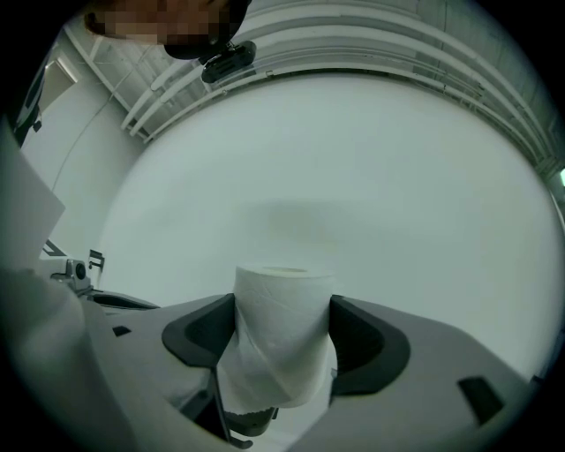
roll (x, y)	column 282, row 328
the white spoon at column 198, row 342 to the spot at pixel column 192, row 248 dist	No white spoon in this image
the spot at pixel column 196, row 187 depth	14 inches
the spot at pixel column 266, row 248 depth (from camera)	9 inches
